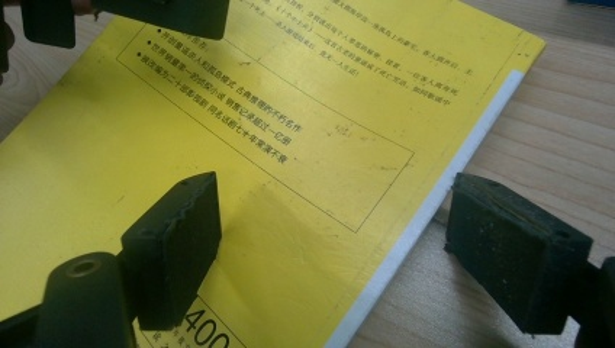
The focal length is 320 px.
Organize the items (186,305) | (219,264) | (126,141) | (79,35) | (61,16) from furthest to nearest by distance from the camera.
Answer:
(79,35)
(61,16)
(126,141)
(219,264)
(186,305)

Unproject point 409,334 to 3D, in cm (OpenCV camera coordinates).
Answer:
(3.0, 4.7, 9.1)

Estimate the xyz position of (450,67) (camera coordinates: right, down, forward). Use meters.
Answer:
(0.048, -0.036, 0.106)

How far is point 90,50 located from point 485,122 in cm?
15.4

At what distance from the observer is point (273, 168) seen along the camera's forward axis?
100mm

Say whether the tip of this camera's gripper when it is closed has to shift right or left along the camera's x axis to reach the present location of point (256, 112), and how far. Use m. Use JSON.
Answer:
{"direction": "left", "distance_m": 0.026}

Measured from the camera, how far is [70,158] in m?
0.11

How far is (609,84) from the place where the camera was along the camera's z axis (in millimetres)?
118

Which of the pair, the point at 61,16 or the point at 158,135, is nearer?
the point at 158,135

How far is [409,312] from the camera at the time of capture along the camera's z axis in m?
0.09

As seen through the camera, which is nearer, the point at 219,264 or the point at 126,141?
the point at 219,264

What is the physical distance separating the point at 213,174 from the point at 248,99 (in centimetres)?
3.6

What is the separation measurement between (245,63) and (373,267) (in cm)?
8.6

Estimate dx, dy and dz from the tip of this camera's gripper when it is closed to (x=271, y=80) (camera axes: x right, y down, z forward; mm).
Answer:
(-21, -40, 2)

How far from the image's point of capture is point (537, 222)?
0.203ft

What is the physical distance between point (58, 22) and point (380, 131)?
5.60 inches

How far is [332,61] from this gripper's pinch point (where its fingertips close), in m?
0.05

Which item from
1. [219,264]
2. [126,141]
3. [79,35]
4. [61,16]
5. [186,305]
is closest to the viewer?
[186,305]

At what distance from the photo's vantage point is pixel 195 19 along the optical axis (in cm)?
10.6

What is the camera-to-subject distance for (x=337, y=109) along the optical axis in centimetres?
10.4

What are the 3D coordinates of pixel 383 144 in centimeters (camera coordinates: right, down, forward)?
(2.4, -0.9, 9.7)

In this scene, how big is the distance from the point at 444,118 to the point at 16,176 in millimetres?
154

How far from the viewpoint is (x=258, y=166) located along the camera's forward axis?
101mm

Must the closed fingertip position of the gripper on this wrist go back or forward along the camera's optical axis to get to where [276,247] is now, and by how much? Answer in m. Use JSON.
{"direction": "back", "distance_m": 0.022}

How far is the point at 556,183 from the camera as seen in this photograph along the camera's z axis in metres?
0.10

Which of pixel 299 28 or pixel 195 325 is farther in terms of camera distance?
pixel 299 28

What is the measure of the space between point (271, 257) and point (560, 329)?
0.07 metres
